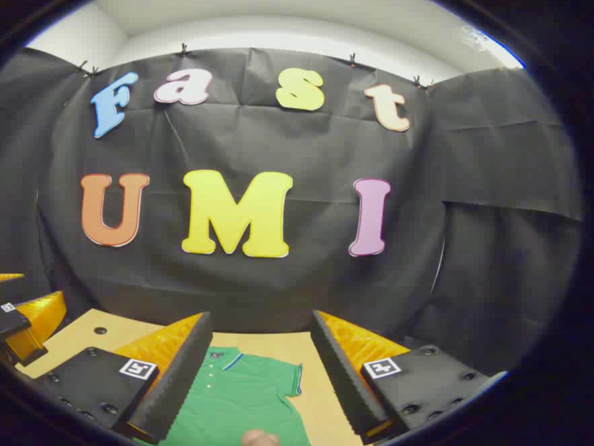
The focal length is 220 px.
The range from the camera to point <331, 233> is 0.74 m.
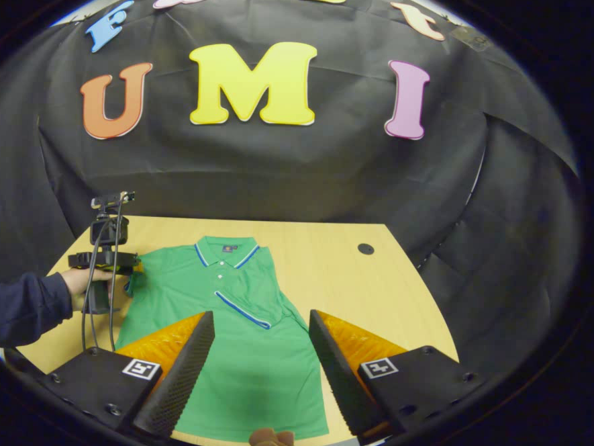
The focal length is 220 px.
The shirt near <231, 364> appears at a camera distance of 0.30 m.
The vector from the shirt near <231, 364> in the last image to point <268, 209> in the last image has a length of 0.54 m.
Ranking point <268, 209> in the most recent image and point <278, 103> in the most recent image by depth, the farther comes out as point <268, 209> in the most recent image.
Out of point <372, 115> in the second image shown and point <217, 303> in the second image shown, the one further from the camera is point <372, 115> in the second image shown.
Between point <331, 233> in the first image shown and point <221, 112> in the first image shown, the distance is 0.63 m.
